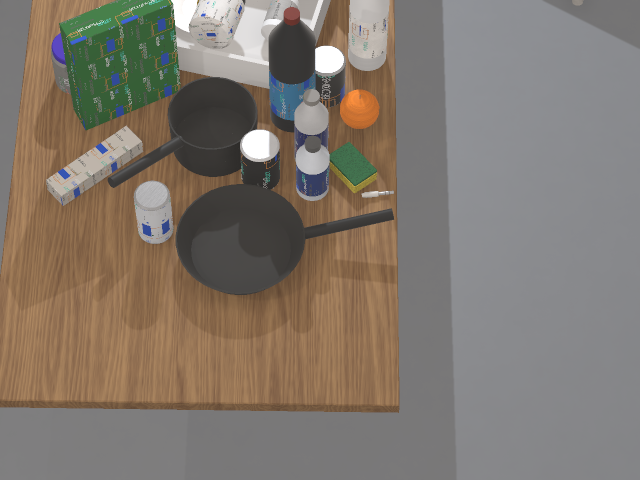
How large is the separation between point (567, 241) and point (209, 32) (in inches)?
43.89

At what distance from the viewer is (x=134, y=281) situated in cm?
354.0

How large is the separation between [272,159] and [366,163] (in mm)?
195

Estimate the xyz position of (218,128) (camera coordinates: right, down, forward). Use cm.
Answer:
(-19.7, -21.6, 372.1)

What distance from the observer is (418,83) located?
4.647m

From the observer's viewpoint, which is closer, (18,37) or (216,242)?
(216,242)

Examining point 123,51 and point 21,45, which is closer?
point 123,51

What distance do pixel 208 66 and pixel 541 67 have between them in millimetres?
1187

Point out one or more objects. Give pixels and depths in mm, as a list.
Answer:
- bottle [312,169]: 3550 mm
- pan [249,237]: 3588 mm

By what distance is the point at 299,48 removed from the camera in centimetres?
351.8

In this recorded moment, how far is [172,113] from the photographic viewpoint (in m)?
3.665

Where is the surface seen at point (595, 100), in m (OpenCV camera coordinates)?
(0.665, -0.337, 4.624)

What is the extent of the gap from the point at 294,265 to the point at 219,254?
153 mm

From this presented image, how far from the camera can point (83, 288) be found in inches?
139.03

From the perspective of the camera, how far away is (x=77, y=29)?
11.513 ft

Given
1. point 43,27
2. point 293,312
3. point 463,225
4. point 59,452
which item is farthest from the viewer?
point 463,225

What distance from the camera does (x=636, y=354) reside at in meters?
4.254

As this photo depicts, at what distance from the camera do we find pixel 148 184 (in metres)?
3.508
